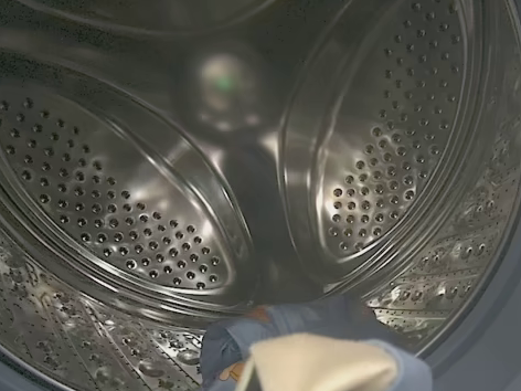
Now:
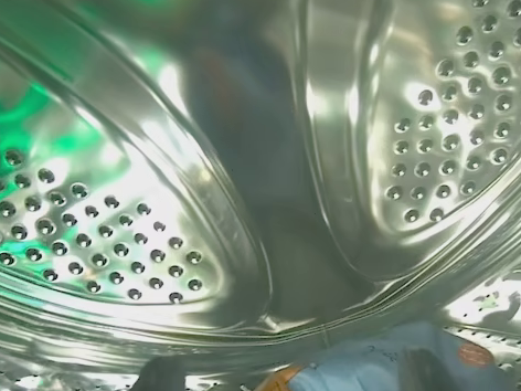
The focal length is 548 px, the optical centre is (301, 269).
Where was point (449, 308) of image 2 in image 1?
[362, 297]
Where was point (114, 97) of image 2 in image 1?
[189, 168]
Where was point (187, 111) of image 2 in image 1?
[225, 178]
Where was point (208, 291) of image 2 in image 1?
[220, 282]
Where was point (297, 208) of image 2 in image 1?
[276, 234]
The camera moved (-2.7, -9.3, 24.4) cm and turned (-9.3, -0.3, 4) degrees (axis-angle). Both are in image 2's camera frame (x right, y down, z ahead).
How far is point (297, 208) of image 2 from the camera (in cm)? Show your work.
In image 1: (276, 234)
Lens distortion: small
Corrected for the turn = (276, 234) rotated by (9.3, 0.3, -4) degrees = (273, 145)
Shift in y = 145 - 208 = -63 px
Pixels from centre = 145 - 269 = -124 px
Depth = (focal length · move down - pixels from centre · move ahead) / shift = (548 · (-9.3) - (-124) · 24.4) / (-63) = (-5096.4 - (-3025.6)) / (-63) = -2070.8 / (-63) = 32.9 cm
